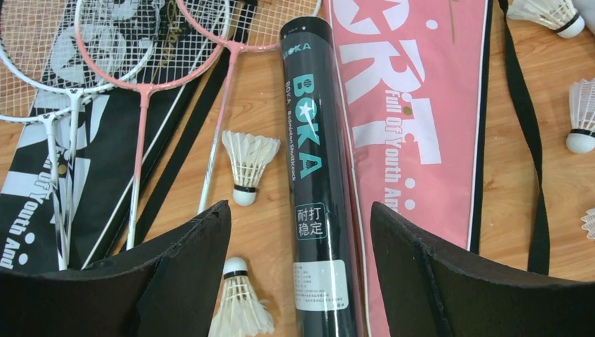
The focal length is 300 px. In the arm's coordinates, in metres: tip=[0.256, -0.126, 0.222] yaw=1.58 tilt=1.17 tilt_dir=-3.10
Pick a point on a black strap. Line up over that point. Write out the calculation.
Black strap: at (538, 263)
Spot straight below the gripper: (311, 231)
Offset right in the image ≈ 0.249 m
Offset up in the image ≈ -0.028 m
Image right, in the arm's axes = (cos(yaw), sin(yaw)) = (cos(1.58), sin(1.58)) = (-0.009, 1.000)
Image up, in the arm's axes = (-sin(yaw), cos(yaw)) = (-1.000, -0.009)
Move = offset right * image right + offset up * image up = 0.249 * (-0.009, 1.000) + (-0.028) * (-1.000, -0.009) = (0.026, 0.249) m
Goal = tip + move = (0.256, -0.126) + (0.026, 0.249) = (0.282, 0.123) m
Distance to move = sqrt(0.026^2 + 0.249^2) = 0.250 m
Lined up to begin with (within 0.02 m)? 0.250 >= 0.02, so no
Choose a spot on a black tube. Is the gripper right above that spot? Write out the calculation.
Black tube: at (325, 270)
Spot straight below the gripper: (311, 231)
Offset right in the image ≈ 0.014 m
Offset up in the image ≈ -0.036 m
Image right, in the arm's axes = (cos(yaw), sin(yaw)) = (cos(1.58), sin(1.58)) = (-0.009, 1.000)
Image up, in the arm's axes = (-sin(yaw), cos(yaw)) = (-1.000, -0.009)
Move = offset right * image right + offset up * image up = 0.014 * (-0.009, 1.000) + (-0.036) * (-1.000, -0.009) = (0.036, 0.014) m
Goal = tip + move = (0.256, -0.126) + (0.036, 0.014) = (0.292, -0.112) m
Distance to move = sqrt(0.036^2 + 0.014^2) = 0.039 m
Lined up (within 0.02 m)? 0.039 >= 0.02, so no
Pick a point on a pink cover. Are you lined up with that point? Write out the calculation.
Pink cover: at (410, 45)
Spot straight below the gripper: (311, 231)
Offset right in the image ≈ 0.126 m
Offset up in the image ≈ 0.242 m
Image right, in the arm's axes = (cos(yaw), sin(yaw)) = (cos(1.58), sin(1.58)) = (-0.009, 1.000)
Image up, in the arm's axes = (-sin(yaw), cos(yaw)) = (-1.000, -0.009)
Move = offset right * image right + offset up * image up = 0.126 * (-0.009, 1.000) + 0.242 * (-1.000, -0.009) = (-0.243, 0.124) m
Goal = tip + move = (0.256, -0.126) + (-0.243, 0.124) = (0.013, -0.002) m
Distance to move = sqrt((-0.243)^2 + 0.124^2) = 0.273 m
Lined up (within 0.02 m)? 0.273 >= 0.02, so no
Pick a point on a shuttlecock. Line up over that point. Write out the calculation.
Shuttlecock: at (250, 149)
Spot straight below the gripper: (311, 231)
Offset right in the image ≈ -0.065 m
Offset up in the image ≈ 0.088 m
Image right, in the arm's axes = (cos(yaw), sin(yaw)) = (cos(1.58), sin(1.58)) = (-0.009, 1.000)
Image up, in the arm's axes = (-sin(yaw), cos(yaw)) = (-1.000, -0.009)
Move = offset right * image right + offset up * image up = -0.065 * (-0.009, 1.000) + 0.088 * (-1.000, -0.009) = (-0.087, -0.066) m
Goal = tip + move = (0.256, -0.126) + (-0.087, -0.066) = (0.169, -0.192) m
Distance to move = sqrt((-0.087)^2 + (-0.066)^2) = 0.109 m
Lined up to begin with (within 0.02 m)? 0.109 >= 0.02, so no
